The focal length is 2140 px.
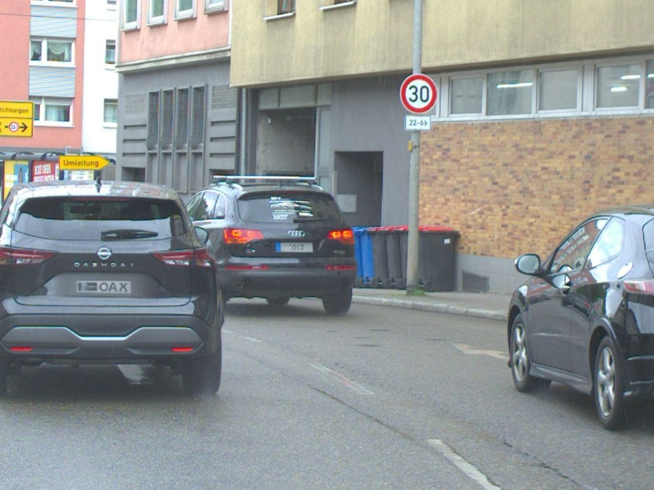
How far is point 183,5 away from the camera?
50908mm

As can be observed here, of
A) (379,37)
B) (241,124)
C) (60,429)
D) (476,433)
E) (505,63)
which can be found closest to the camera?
(476,433)

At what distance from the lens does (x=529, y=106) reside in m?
39.1

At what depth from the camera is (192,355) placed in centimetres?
1447

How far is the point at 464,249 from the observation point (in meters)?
35.2

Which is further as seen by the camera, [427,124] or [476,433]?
[427,124]

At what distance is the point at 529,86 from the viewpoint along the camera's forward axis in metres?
39.2

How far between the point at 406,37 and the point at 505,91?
330cm

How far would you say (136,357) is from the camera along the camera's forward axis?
577 inches

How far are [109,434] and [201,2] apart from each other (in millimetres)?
37492

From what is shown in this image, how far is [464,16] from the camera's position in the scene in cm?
3474

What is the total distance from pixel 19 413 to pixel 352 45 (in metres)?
25.5

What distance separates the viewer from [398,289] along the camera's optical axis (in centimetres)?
3226

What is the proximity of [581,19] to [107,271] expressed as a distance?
56.8 feet

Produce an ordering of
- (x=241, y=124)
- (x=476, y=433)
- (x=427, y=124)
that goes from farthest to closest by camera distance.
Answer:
1. (x=241, y=124)
2. (x=427, y=124)
3. (x=476, y=433)

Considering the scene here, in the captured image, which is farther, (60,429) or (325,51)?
(325,51)

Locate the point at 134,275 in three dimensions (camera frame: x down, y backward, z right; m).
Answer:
(0.21, -14.73, -1.33)

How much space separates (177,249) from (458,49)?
2064 centimetres

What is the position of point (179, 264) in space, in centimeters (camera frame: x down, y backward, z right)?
(13, -1480, -102)

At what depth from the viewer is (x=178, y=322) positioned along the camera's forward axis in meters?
14.7

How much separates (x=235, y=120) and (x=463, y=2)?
45.2 feet

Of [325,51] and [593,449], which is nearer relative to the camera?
[593,449]

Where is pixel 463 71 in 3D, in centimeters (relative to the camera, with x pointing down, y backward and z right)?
(-289, -3583, 229)
